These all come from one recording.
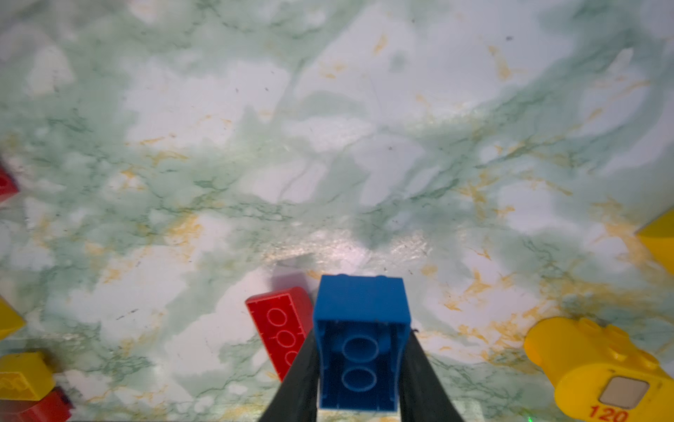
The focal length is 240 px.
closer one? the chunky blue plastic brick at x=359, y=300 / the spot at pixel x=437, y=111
The closer one is the chunky blue plastic brick at x=359, y=300.

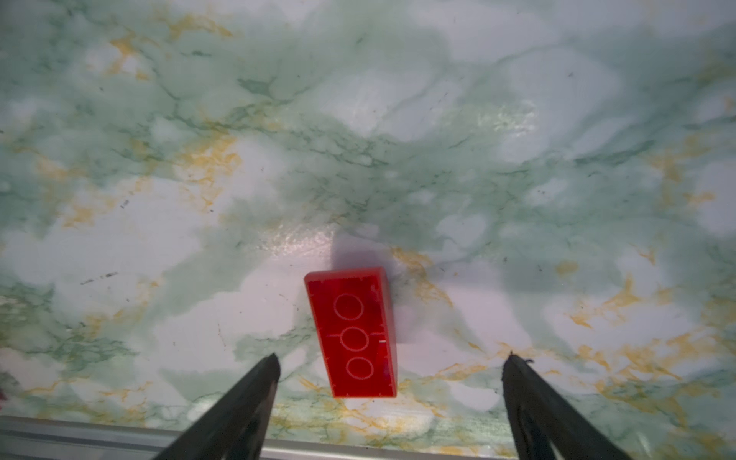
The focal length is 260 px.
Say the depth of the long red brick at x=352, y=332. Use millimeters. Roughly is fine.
Looks like 115 mm.

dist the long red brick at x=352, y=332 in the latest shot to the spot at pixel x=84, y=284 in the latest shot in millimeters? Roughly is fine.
The distance is about 161 mm.

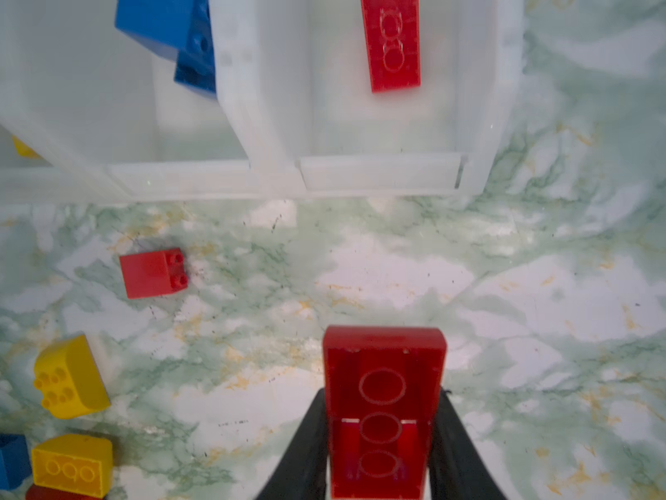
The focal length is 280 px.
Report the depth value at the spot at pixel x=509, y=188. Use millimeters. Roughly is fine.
That's 175 mm.

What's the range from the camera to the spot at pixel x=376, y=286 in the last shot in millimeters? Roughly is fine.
The depth is 206 mm.

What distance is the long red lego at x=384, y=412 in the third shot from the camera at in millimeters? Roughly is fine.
I'd say 79 mm.

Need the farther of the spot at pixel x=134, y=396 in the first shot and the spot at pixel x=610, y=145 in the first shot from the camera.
I'd go with the spot at pixel x=134, y=396 in the first shot.

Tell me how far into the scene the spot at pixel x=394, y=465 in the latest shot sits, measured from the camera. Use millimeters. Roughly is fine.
86 mm, roughly.

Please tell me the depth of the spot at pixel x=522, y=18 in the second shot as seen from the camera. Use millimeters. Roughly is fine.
It's 90 mm away.

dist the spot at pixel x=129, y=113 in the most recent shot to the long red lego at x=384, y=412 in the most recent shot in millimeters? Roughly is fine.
Best guess: 240 mm.

